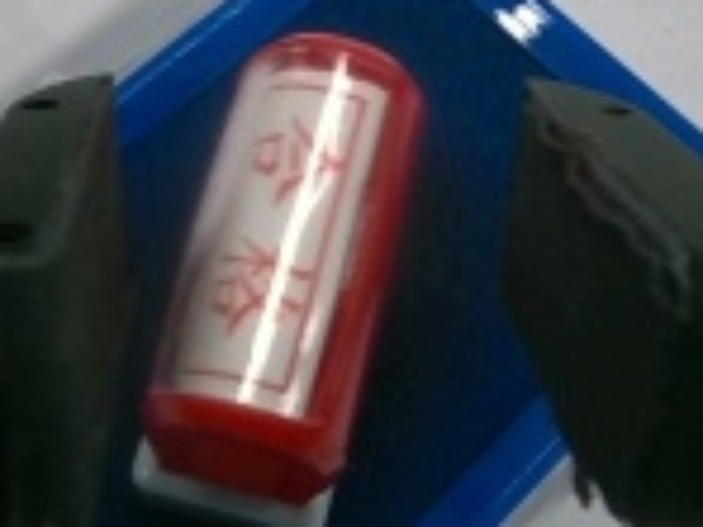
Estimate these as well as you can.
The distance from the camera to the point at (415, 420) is 0.141 m.
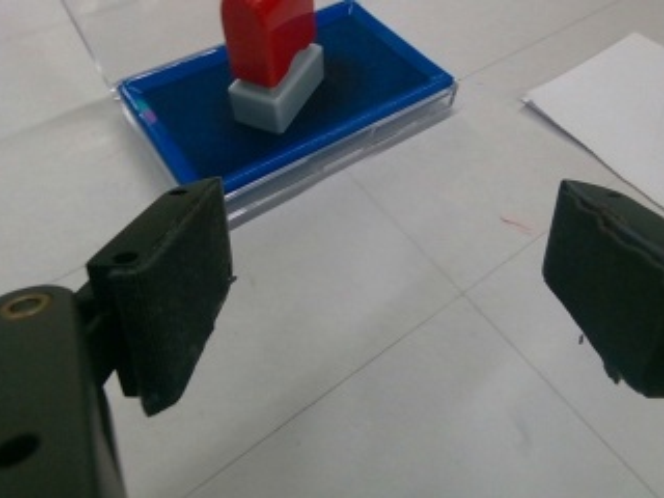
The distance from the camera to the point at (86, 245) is 0.179 m.
